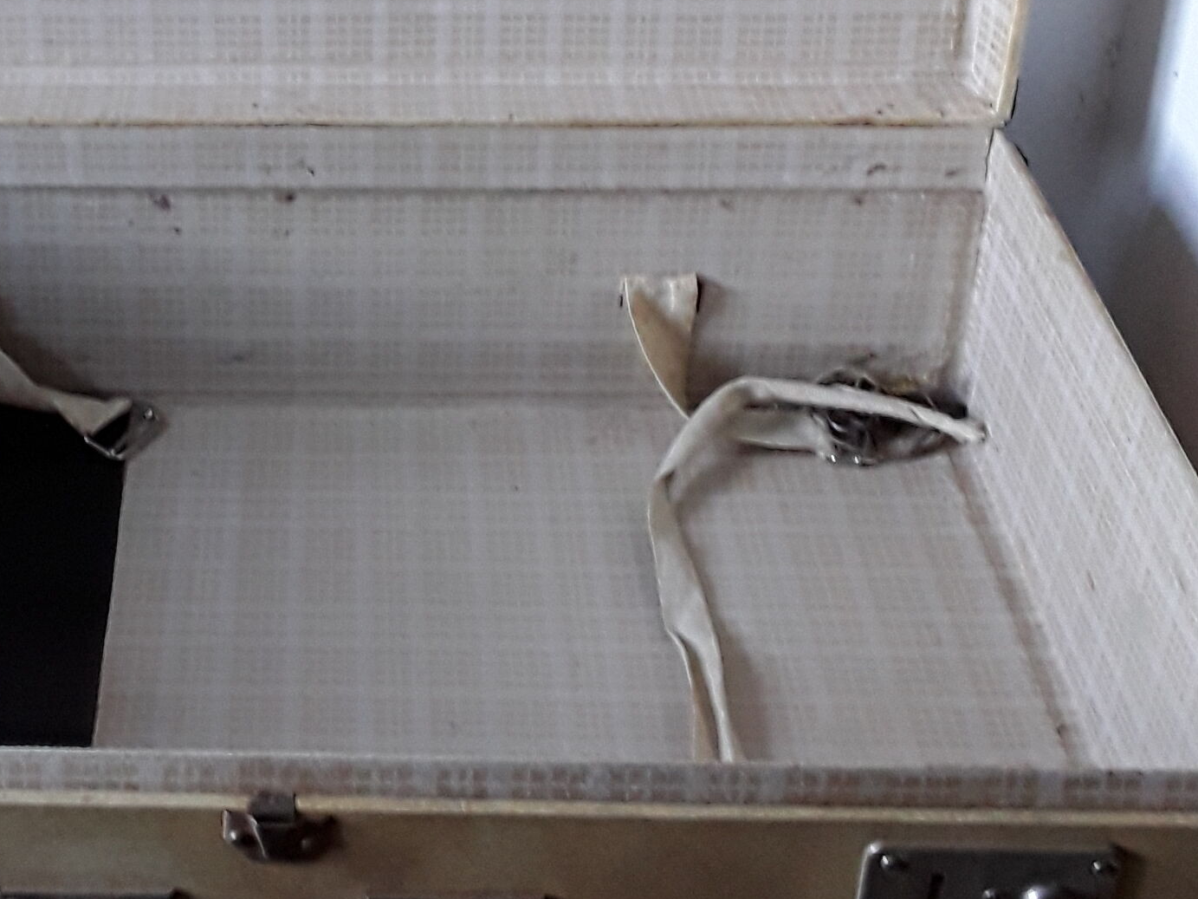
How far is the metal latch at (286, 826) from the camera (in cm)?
61.0
